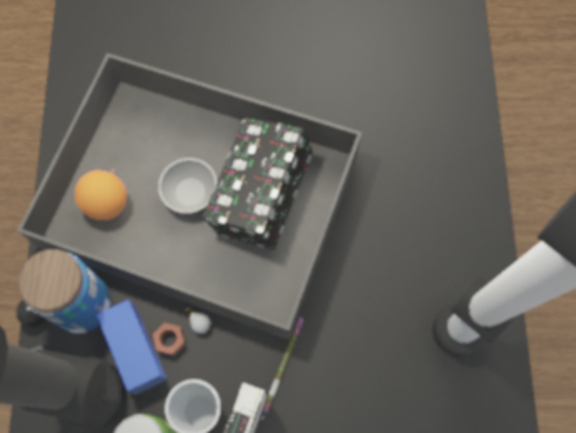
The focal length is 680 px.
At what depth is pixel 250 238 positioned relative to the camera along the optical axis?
3.121 ft

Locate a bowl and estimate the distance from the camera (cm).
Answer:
(187, 185), 101.8 cm

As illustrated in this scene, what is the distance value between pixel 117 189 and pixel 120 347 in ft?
0.736

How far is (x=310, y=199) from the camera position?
101.3 cm

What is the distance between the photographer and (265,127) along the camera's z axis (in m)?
0.975

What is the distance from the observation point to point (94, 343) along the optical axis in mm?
943

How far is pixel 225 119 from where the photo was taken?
1.060m

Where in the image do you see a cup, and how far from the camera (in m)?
(192, 407), 0.908 m

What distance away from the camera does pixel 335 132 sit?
98.7 cm

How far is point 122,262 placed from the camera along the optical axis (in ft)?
3.219

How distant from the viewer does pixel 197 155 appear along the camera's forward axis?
103.9 centimetres

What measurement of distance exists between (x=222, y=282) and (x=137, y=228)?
153mm

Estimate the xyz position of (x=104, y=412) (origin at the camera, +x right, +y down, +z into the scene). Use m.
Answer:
(-0.244, 0.259, 0.877)

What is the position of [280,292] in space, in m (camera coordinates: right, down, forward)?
(-0.012, 0.108, 0.964)
